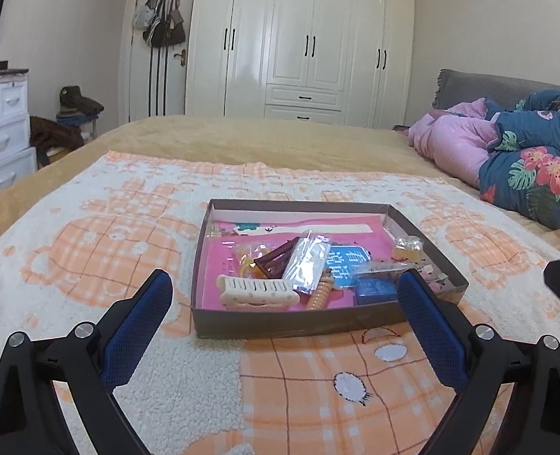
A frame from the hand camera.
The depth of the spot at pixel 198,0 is 1.90m.
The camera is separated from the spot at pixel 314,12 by 2.10m.
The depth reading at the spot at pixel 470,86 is 1.49m.
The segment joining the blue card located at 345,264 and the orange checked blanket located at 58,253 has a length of 0.38m.
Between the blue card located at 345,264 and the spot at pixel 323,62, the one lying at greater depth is the spot at pixel 323,62.
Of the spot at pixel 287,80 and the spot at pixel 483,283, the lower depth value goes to the spot at pixel 483,283.
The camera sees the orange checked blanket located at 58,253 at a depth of 0.28m.
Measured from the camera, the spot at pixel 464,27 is 1.53m away.
